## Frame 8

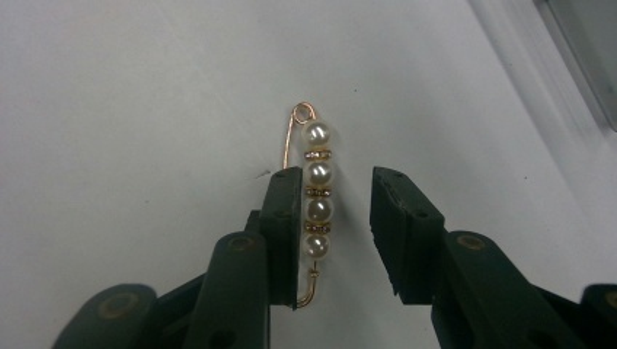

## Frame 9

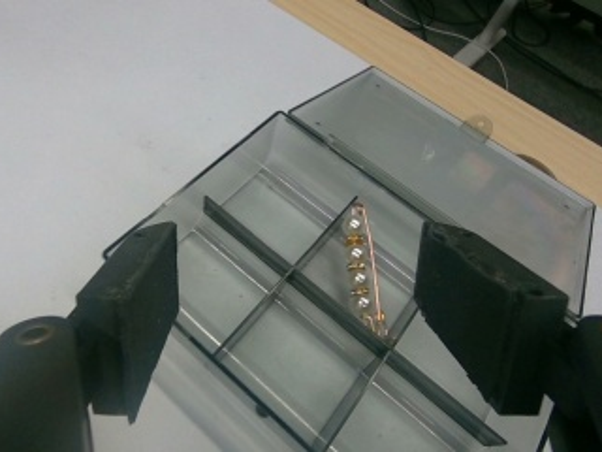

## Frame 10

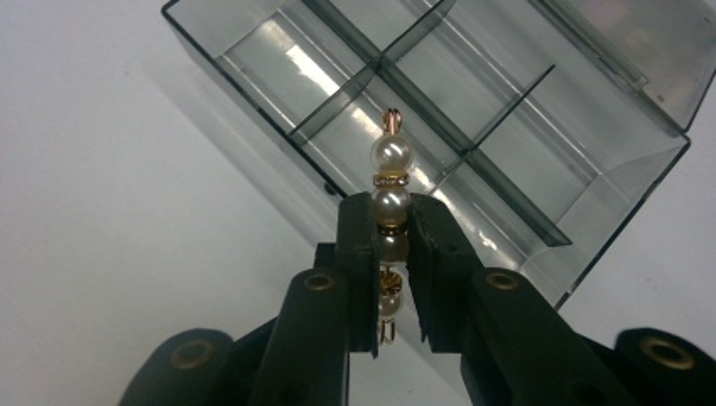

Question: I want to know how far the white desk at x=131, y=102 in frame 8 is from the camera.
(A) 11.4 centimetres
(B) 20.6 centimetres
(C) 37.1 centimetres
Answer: (A)

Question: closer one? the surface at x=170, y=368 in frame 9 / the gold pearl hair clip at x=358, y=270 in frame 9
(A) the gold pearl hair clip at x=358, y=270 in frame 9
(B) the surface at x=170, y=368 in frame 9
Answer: (B)

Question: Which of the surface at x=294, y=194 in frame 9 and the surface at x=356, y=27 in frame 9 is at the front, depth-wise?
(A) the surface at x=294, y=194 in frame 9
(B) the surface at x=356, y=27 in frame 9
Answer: (A)

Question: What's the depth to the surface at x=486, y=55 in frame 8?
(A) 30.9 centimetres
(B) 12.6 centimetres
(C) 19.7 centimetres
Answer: (B)

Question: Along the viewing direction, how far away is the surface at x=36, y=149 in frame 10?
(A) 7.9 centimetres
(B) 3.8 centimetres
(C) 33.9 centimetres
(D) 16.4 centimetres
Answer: (D)

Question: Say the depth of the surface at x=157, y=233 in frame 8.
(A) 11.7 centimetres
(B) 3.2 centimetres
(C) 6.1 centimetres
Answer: (A)

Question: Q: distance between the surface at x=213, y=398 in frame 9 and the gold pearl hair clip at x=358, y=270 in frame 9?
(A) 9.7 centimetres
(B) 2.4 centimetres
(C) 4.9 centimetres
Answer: (A)

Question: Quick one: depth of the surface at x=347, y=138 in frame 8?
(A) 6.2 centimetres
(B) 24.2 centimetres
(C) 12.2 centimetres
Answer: (C)

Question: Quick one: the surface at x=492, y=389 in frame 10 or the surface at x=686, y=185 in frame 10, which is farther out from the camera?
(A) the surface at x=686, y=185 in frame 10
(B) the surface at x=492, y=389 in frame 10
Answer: (A)

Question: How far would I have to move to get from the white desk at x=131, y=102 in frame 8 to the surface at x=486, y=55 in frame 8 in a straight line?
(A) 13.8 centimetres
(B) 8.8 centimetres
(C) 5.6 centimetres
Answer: (A)

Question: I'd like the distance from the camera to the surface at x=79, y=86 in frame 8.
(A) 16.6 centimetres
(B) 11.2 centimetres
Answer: (B)

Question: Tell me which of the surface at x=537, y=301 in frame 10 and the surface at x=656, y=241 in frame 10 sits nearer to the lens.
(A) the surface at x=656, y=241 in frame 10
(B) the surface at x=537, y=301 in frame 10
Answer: (B)

